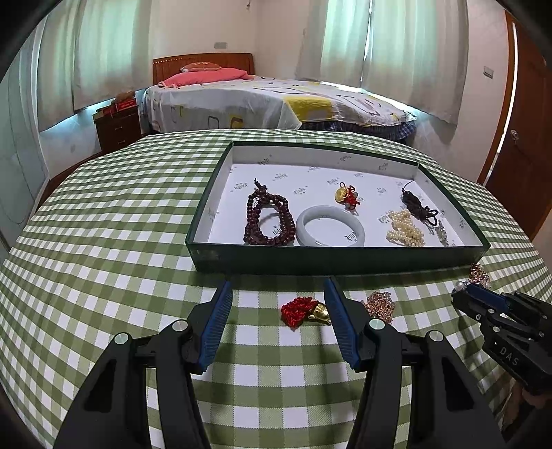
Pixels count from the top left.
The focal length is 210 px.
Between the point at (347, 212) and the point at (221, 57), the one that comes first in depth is the point at (347, 212).
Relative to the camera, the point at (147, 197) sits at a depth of 9.3 inches.
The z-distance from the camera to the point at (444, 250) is 6.0 inches.
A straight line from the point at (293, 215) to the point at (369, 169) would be 7.3 inches long.
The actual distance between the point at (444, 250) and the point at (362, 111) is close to 35.3 inches.
